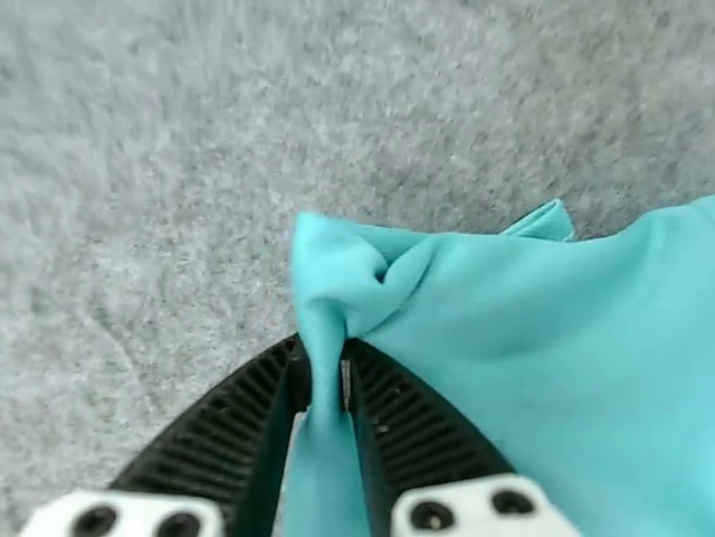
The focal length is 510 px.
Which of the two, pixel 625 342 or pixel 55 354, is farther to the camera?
pixel 55 354

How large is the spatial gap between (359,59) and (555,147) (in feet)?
0.195

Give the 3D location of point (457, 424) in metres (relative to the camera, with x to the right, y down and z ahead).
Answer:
(0.020, 0.029, 0.092)

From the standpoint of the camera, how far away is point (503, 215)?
0.146 metres

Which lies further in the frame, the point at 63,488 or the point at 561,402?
the point at 63,488

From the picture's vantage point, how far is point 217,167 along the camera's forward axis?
13.5 cm

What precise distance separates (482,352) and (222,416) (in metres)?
0.064

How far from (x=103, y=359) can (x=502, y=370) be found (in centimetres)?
11.0

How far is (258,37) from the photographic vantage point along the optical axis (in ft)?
0.418

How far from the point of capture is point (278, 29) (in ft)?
0.418

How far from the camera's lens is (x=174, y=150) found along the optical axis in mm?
133

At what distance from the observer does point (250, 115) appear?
0.132 m

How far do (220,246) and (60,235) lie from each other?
0.041m

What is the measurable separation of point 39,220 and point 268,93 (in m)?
0.069

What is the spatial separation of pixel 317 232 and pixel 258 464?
55 millimetres

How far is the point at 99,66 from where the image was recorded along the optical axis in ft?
0.413

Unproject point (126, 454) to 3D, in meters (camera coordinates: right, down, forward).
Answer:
(-0.066, 0.058, 0.155)

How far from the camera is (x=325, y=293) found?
0.114 m

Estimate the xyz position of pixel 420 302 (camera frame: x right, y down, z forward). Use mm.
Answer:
(18, 10, 121)

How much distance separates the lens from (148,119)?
0.130m
